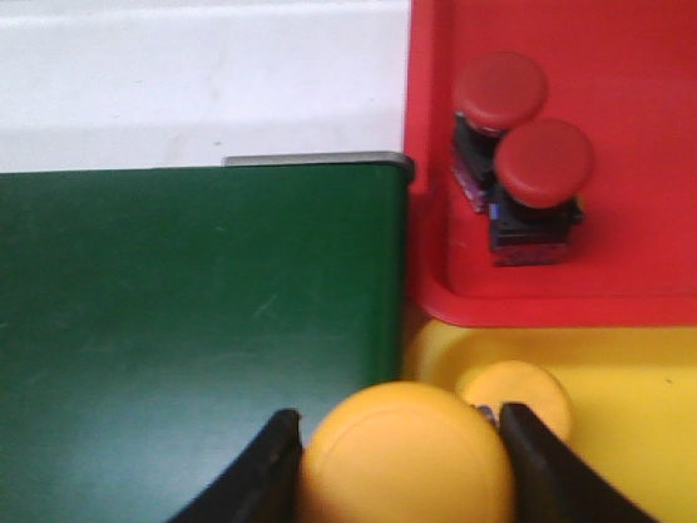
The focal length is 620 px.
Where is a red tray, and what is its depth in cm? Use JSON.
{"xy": [683, 90], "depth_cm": 33.8}
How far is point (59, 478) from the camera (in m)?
0.220
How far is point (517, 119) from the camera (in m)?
0.252
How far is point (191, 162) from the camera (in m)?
0.350
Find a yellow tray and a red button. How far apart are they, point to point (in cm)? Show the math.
Yellow tray: at (690, 413), depth ~ 27.5 cm
Red button: at (499, 88), depth ~ 25.6 cm
Gap across the image ~ 16.3 cm
Depth gap = 27.5 - 25.6 = 1.9 cm
Straight-line distance = sqrt(gap across the image**2 + depth gap**2) = sqrt(16.3**2 + 1.9**2) = 16.4 cm
